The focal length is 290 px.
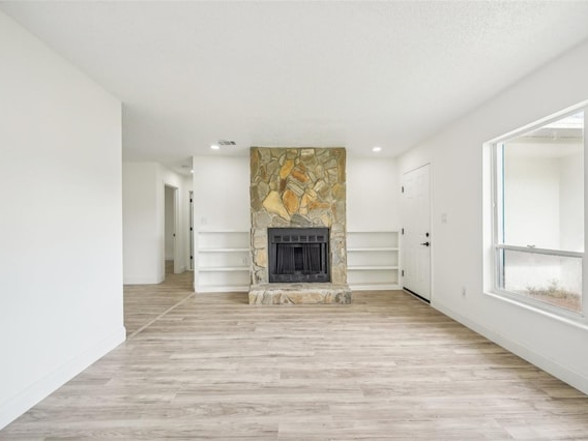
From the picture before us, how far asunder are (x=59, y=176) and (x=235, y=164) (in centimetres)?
330

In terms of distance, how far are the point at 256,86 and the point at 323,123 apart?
1200 millimetres

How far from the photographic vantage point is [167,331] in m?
3.30

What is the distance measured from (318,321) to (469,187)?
234 cm

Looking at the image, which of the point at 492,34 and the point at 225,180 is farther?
the point at 225,180

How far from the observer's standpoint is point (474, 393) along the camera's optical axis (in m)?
2.00

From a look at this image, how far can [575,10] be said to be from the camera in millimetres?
1650

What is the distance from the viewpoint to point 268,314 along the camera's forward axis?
3.90m

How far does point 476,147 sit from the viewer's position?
3114mm

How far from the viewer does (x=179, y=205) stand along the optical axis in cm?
727

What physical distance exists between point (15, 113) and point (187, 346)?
7.38 feet

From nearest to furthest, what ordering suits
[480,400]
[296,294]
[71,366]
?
[480,400] < [71,366] < [296,294]

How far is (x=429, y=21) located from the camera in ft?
5.73

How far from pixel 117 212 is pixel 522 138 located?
13.0ft

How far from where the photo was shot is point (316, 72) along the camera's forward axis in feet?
7.71

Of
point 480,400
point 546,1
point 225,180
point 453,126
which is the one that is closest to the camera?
point 546,1

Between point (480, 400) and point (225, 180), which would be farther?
point (225, 180)

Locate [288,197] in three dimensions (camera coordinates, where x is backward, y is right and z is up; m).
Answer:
(-4.71, -0.08, 0.37)

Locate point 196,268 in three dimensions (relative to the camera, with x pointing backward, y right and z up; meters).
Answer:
(-5.20, -1.70, -0.84)

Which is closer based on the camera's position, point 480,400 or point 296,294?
point 480,400

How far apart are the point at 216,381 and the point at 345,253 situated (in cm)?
297

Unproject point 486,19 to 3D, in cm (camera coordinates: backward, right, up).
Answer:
(-172, 115, 120)

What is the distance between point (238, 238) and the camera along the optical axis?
5.40 m
